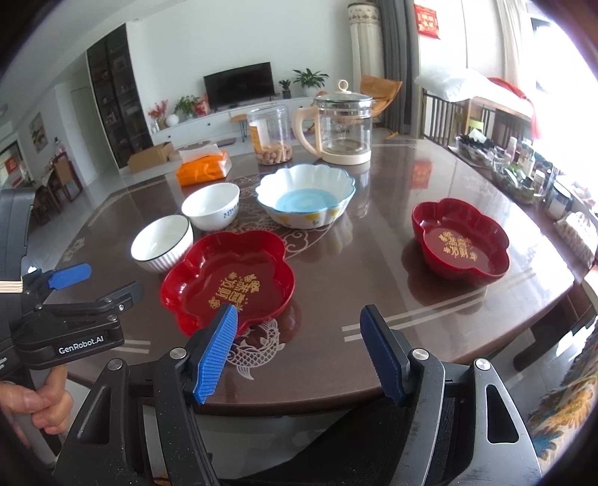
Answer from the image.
Looking at this photo, is the spot at pixel column 397, row 411 or the spot at pixel column 237, row 102 farther from where the picture was taken? spot at pixel column 237, row 102
The spot at pixel column 184, row 307 — depth? (Unit: mm) Leave out the unit. 285
The spot at pixel column 237, row 102 and the spot at pixel column 233, row 405: distance? (Unit: mm) Leave out the unit. 3158
What distance is there between the spot at pixel column 397, row 411 and the spot at pixel column 156, row 305? (Unit: mm) Leave out the unit. 344
How far away does the spot at pixel column 278, row 81 sit from the point where this was shot? (Unit: mm) Leave out the unit. 2383
For this image, determine the depth of the spot at pixel column 156, row 305. (Unit: mm) Leave out the unit. 301
Find the distance between the spot at pixel column 233, row 405 and the camera. (Unit: mm) Leave out the unit. 196
